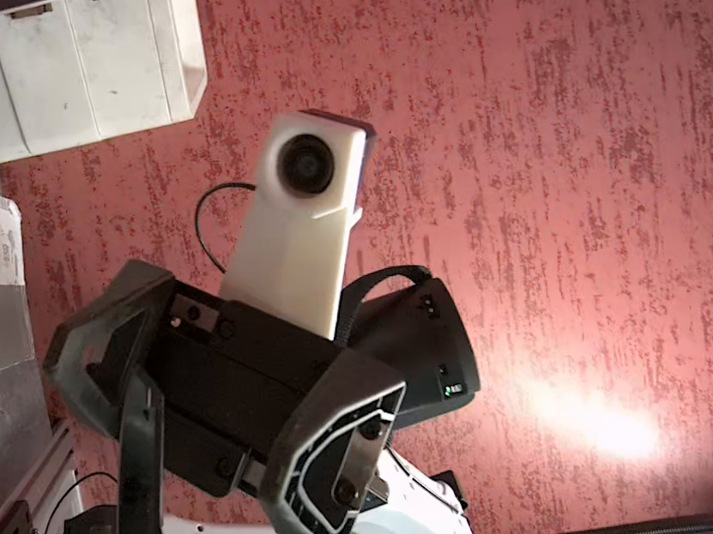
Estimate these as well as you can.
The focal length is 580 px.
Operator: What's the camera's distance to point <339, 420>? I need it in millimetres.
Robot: It's 174 mm away.
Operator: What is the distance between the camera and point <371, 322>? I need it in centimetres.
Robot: That's 29.9 cm.
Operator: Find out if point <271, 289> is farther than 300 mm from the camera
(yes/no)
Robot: No
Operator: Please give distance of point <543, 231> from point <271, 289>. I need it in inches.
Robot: It comes to 27.2 in.
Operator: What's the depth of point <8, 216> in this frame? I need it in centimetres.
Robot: 59.2 cm, roughly.
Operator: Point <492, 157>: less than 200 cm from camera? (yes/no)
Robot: Yes
